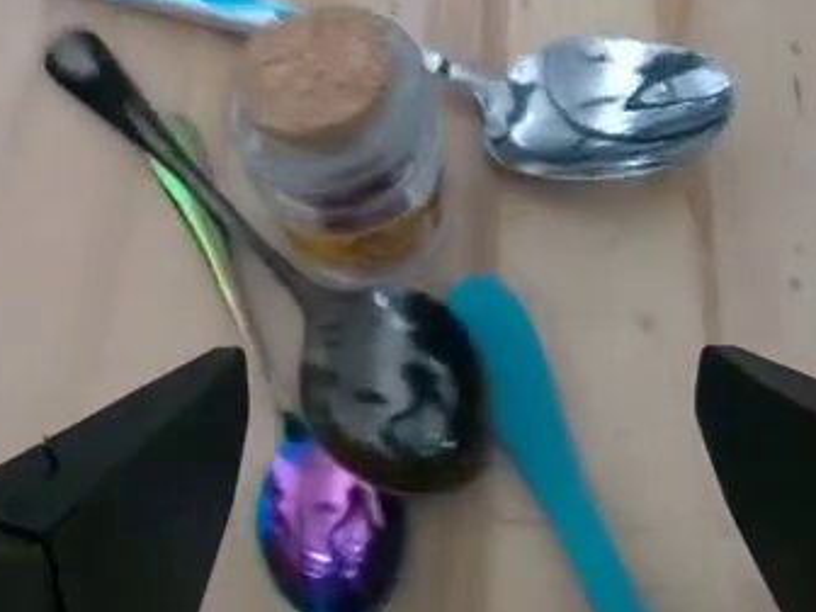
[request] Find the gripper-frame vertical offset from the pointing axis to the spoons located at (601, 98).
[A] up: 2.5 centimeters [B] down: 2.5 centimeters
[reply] [A]
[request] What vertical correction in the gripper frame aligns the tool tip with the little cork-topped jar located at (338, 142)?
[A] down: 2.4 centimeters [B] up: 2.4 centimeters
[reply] [B]
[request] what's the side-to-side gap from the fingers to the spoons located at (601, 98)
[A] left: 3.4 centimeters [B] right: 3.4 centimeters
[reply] [B]
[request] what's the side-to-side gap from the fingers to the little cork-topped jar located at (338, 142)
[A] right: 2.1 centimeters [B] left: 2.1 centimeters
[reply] [B]
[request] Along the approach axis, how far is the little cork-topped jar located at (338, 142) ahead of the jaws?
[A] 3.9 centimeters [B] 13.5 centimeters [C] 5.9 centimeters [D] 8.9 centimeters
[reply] [A]
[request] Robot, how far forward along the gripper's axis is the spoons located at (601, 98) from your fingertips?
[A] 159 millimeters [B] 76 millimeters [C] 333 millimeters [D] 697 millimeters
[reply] [B]
